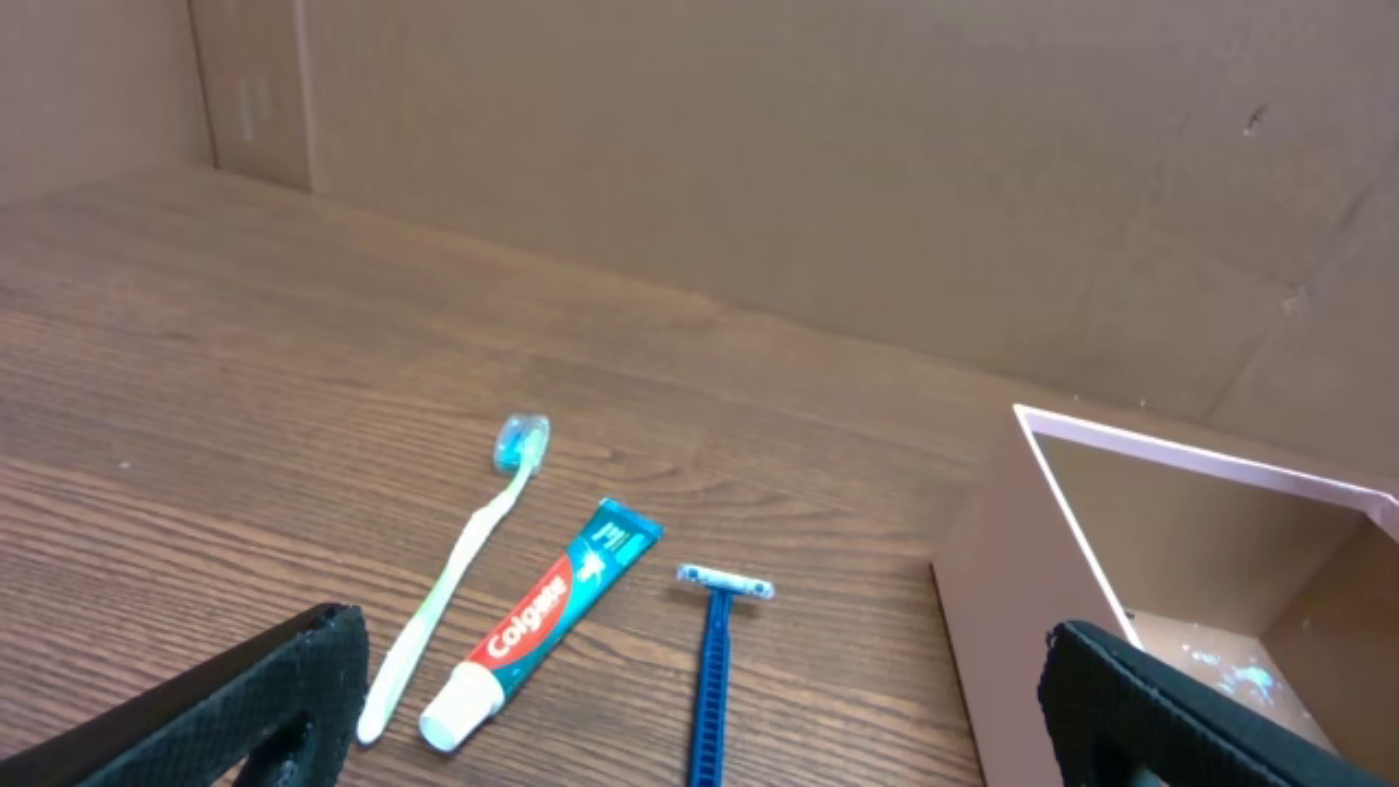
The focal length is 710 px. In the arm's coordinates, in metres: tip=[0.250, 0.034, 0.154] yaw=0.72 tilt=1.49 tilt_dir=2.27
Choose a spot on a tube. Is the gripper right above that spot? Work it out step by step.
Tube: pixel (619, 534)
Going straight down, the gripper lands: below the picture
Gap right in the picture: about -0.004 m
Gap up in the picture: about 0.191 m
Picture right, in the arm's axes = (cos(yaw), sin(yaw)) = (cos(0.72), sin(0.72)) = (0.752, 0.659)
Picture up, in the arm's axes = (-sin(yaw), cos(yaw)) = (-0.659, 0.752)
Move = gap right * picture right + gap up * picture up = -0.004 * (0.752, 0.659) + 0.191 * (-0.659, 0.752) = (-0.129, 0.141) m
Goal = tip + move = (0.250, 0.034) + (-0.129, 0.141) = (0.121, 0.175) m
Length of the move = sqrt((-0.129)^2 + 0.141^2) = 0.191 m
Lined up (within 0.02 m)? 0.191 >= 0.02, so no
